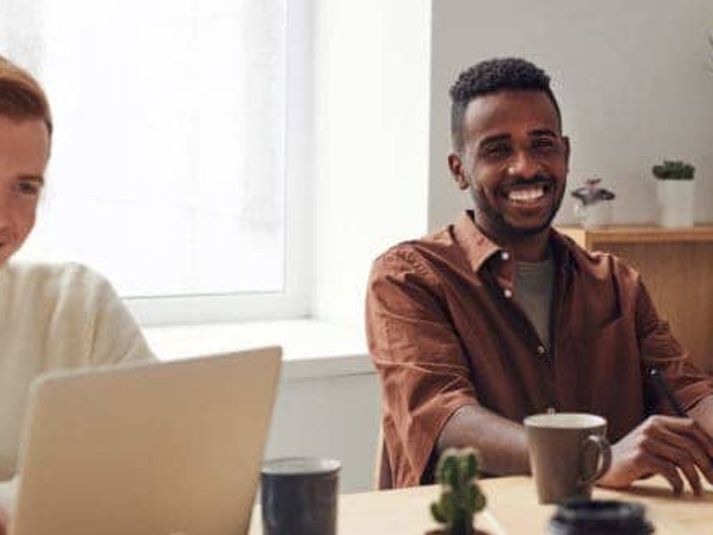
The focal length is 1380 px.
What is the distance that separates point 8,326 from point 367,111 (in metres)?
1.57

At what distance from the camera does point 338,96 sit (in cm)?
349

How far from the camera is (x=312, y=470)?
4.91 ft

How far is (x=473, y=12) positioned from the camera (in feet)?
10.6

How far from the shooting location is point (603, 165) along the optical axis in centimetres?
345

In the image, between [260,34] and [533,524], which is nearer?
[533,524]

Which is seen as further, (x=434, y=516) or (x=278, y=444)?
(x=278, y=444)

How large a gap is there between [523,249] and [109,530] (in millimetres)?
1297

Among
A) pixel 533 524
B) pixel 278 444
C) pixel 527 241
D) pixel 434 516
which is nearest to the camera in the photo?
pixel 434 516

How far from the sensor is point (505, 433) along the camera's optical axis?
2066mm

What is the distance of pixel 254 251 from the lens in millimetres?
3565

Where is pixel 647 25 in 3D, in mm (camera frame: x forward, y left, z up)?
(3483, -741, 618)

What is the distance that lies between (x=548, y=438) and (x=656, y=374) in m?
0.39

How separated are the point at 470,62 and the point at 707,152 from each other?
801 mm

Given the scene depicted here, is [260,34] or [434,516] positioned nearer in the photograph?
[434,516]

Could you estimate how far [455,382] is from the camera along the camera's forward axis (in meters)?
2.25

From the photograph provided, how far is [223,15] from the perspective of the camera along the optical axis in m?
3.43

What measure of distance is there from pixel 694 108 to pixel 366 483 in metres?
1.32

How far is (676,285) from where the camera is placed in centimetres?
356

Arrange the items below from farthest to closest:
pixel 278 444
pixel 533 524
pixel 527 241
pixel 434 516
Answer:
pixel 278 444 > pixel 527 241 > pixel 533 524 > pixel 434 516

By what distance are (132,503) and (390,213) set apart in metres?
1.97

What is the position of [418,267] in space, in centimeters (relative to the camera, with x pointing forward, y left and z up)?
(241, -11, 0)

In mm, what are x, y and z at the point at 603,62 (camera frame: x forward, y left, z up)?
(3420, -617, 512)
